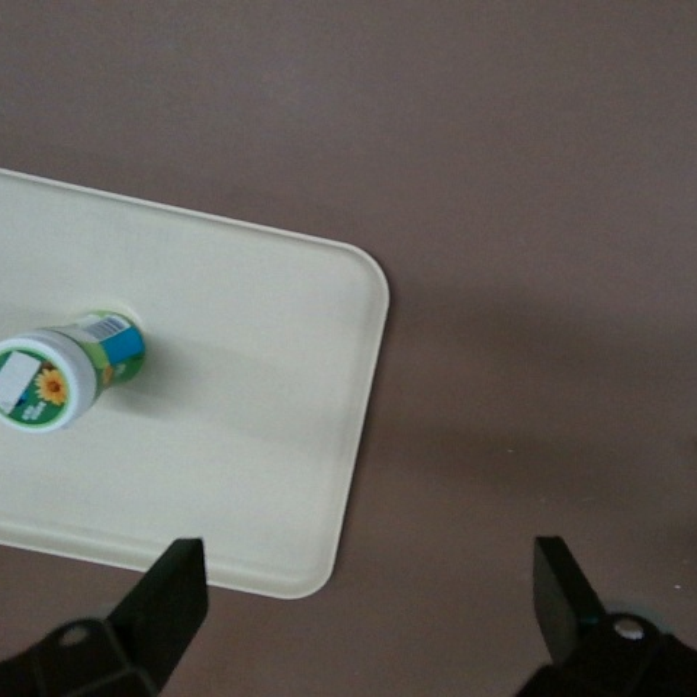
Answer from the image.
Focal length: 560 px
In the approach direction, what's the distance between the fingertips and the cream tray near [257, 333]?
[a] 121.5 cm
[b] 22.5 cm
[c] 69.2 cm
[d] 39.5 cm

b

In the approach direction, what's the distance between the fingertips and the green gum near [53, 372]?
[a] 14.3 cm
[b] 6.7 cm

a

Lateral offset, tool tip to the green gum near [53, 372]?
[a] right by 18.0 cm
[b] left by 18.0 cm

b

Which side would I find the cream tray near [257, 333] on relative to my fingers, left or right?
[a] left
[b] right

a

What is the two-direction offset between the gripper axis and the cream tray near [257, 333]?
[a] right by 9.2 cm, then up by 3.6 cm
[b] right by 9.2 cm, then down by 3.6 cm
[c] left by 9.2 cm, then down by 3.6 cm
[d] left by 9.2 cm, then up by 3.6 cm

d

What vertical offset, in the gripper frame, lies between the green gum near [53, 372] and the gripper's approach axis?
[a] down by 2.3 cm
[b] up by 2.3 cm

b

